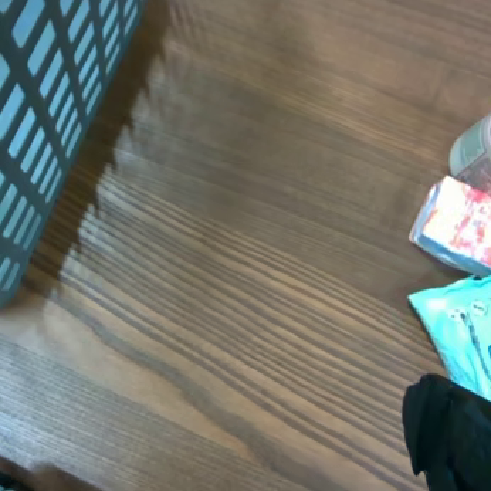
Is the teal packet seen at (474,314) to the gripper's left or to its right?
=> Right.
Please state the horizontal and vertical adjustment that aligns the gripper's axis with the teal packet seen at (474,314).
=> 202 mm right, then 122 mm down.
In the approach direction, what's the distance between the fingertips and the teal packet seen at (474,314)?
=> 200 mm.
